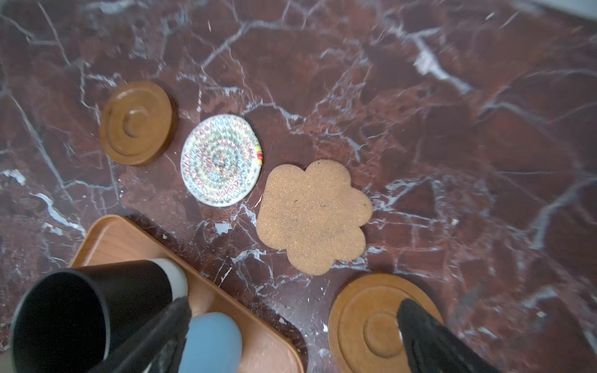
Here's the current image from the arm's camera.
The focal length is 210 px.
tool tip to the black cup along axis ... 2.9 inches
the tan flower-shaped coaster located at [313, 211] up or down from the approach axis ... down
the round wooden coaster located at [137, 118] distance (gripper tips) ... 12.3 inches
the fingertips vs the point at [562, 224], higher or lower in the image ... lower
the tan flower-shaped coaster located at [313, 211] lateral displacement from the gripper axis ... right by 1.1 inches
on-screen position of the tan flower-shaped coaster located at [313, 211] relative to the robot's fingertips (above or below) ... above
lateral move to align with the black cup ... left by 7.7 inches
